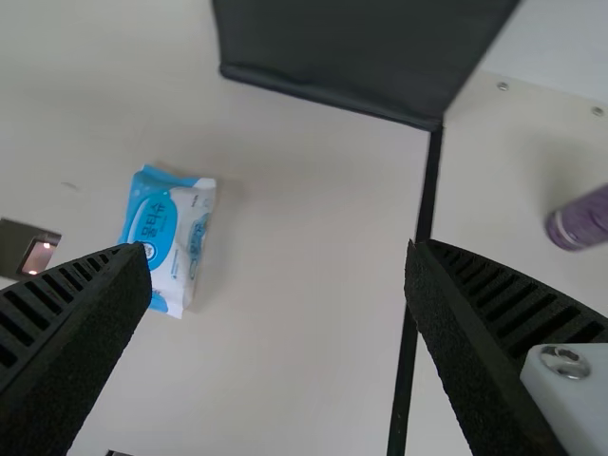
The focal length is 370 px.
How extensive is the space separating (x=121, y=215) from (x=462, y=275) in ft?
1.33

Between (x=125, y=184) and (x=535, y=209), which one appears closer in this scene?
(x=125, y=184)

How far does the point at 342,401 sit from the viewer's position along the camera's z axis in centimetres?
37.4

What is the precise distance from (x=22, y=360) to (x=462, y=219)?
0.46 meters

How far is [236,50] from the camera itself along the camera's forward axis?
449 millimetres

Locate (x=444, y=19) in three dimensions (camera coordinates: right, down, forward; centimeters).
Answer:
(13.3, -19.8, 35.2)

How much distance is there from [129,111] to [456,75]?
0.39 meters

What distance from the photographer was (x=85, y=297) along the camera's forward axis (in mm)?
85

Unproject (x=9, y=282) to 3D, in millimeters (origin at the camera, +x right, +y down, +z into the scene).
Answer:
(-305, 57, 381)

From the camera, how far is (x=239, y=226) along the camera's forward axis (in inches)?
16.69

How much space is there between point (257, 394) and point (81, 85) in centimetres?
42.8

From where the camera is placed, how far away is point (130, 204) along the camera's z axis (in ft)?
1.21

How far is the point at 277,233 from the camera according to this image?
425mm

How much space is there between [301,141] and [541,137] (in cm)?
33.0

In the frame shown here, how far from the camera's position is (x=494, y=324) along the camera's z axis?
0.252ft

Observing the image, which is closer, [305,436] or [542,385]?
[542,385]

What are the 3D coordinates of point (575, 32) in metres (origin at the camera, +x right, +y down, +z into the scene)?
(0.335, -0.241, 0.458)

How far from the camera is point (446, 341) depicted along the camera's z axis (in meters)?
0.09

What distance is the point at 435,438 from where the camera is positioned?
370 millimetres

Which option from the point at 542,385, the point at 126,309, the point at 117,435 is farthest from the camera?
the point at 117,435

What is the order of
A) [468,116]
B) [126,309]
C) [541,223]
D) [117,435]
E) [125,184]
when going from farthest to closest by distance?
[468,116], [541,223], [125,184], [117,435], [126,309]

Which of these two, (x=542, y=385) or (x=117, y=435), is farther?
(x=117, y=435)

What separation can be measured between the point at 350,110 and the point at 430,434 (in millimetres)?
385
